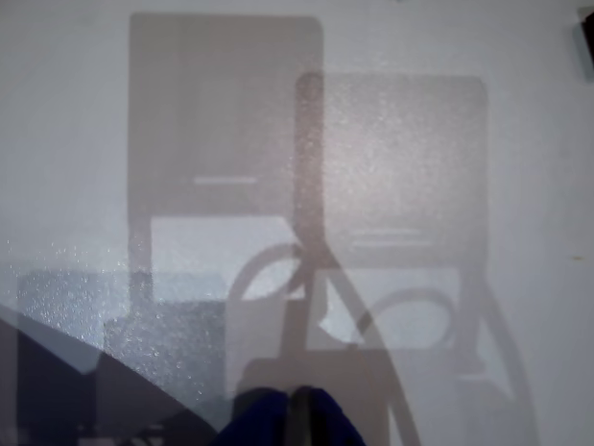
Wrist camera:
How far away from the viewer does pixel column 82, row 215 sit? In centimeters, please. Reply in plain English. The z-distance from the camera to pixel column 82, row 215 is 10.0 centimeters.
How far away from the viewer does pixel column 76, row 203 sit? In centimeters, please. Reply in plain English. The z-distance from the camera to pixel column 76, row 203 is 10.0 centimeters.
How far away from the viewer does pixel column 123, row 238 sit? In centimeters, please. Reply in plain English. The z-distance from the camera to pixel column 123, row 238 is 10.2 centimeters.
